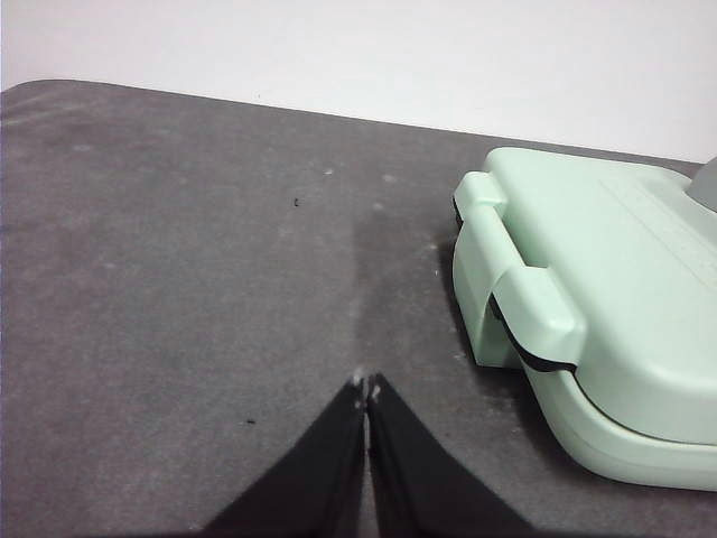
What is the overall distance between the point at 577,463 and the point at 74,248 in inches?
13.45

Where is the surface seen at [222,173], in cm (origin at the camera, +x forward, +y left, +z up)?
(48.9, 13.9, 9.3)

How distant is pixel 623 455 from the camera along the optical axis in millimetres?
223

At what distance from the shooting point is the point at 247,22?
0.631 m

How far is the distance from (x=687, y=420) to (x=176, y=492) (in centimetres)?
21.4

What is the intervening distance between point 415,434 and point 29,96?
0.682 metres

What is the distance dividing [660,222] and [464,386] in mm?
154

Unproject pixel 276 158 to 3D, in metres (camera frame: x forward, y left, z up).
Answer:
(0.542, 0.097, 0.118)

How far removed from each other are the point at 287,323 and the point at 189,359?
0.206ft

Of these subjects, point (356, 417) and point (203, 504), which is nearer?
point (356, 417)

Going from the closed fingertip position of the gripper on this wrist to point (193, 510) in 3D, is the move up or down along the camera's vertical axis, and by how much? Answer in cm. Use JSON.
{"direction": "down", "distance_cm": 7.1}

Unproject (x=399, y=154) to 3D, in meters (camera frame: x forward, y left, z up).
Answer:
(0.606, -0.039, 0.138)

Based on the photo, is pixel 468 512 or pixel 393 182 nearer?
pixel 468 512

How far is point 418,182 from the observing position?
21.39 inches

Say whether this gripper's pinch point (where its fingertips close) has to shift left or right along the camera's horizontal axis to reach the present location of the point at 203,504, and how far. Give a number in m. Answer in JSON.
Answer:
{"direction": "left", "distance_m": 0.070}

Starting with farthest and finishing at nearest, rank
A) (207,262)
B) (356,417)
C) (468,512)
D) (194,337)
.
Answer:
(207,262) → (194,337) → (356,417) → (468,512)

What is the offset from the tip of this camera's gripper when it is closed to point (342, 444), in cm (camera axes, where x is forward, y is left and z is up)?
(-3.6, 0.5, 0.0)

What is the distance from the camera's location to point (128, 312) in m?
0.307

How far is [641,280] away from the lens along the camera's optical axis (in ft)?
0.823

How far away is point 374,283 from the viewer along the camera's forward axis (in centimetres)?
37.1

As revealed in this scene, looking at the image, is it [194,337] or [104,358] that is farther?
[194,337]

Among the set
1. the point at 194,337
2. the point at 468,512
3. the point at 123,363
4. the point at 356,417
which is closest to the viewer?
the point at 468,512

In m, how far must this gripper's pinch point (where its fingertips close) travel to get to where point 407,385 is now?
0.172

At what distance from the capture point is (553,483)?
0.249 meters

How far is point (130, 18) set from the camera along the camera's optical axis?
62.5 cm

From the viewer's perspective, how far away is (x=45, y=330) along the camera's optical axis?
0.932 ft

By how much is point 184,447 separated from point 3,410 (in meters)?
0.087
